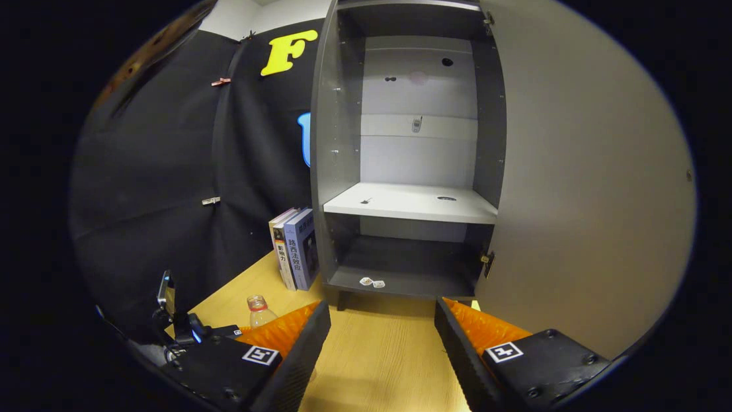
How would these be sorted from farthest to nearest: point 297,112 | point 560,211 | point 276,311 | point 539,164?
point 297,112, point 276,311, point 539,164, point 560,211

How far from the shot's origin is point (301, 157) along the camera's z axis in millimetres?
823

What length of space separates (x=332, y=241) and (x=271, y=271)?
1.316 ft

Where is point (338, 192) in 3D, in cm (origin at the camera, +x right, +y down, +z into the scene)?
(-6.3, -3.4, 47.7)

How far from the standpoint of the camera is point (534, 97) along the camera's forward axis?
0.18 metres

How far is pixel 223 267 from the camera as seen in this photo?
2.977ft

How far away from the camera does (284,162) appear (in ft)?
2.76

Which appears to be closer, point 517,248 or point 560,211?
point 560,211

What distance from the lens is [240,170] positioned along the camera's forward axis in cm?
90.4

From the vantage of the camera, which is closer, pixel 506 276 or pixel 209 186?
pixel 506 276

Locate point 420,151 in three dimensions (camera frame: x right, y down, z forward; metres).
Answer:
(0.151, -0.174, 0.565)

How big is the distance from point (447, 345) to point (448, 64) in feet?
2.38

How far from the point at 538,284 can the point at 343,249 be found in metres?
0.45

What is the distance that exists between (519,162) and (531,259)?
16.3cm

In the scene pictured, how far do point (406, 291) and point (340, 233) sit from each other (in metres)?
0.22

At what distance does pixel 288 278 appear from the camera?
0.58 metres

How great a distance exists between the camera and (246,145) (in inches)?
32.43

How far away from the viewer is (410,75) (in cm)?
51.2

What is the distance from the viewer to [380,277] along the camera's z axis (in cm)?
46.7

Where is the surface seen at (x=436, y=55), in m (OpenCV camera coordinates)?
(0.206, -0.531, 0.472)

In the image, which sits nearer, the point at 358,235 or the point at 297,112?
the point at 358,235

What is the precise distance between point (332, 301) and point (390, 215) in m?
0.35

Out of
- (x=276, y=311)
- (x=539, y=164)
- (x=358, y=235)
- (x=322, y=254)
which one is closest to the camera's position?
(x=539, y=164)
